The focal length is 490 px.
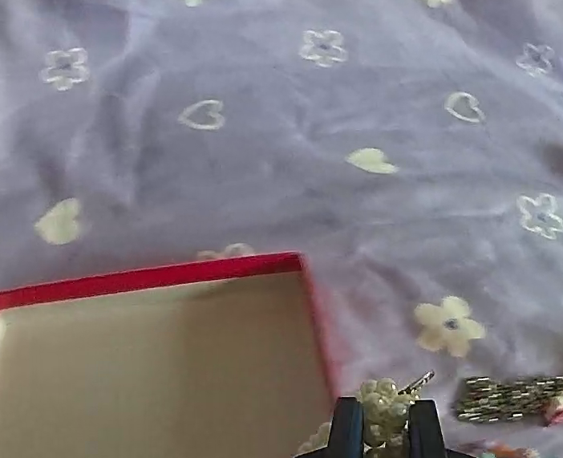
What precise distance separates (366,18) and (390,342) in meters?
0.340

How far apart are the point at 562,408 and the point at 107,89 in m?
0.427

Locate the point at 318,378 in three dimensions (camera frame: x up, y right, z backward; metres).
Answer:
(-0.078, 0.018, -0.251)

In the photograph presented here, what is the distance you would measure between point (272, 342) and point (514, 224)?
0.678 ft

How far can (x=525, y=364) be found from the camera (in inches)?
10.18

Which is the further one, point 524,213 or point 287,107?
point 287,107

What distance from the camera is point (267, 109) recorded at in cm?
41.3

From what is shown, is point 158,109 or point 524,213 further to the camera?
point 158,109

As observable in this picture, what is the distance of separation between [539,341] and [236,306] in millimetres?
188

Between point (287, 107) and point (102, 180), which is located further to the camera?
point (287, 107)

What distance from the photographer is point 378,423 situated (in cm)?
11.1

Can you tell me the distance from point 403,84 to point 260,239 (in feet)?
0.766

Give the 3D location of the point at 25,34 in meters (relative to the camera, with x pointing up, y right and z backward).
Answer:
(0.180, -0.242, -0.388)

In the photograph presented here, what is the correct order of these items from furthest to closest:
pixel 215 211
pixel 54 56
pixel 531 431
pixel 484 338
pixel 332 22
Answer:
pixel 332 22 > pixel 54 56 > pixel 215 211 > pixel 484 338 > pixel 531 431

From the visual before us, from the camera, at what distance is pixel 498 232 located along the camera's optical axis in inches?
13.27

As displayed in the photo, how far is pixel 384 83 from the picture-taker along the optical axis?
45.5 cm

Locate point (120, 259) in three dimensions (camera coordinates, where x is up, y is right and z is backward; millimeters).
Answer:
(-18, -111, -328)

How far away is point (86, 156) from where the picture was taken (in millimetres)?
382

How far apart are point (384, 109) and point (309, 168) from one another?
114 millimetres

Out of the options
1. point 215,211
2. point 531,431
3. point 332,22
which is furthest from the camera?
point 332,22

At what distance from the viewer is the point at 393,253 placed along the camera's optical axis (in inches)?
12.60

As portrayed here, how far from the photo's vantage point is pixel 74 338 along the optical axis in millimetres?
278

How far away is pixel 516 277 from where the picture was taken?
0.307 meters
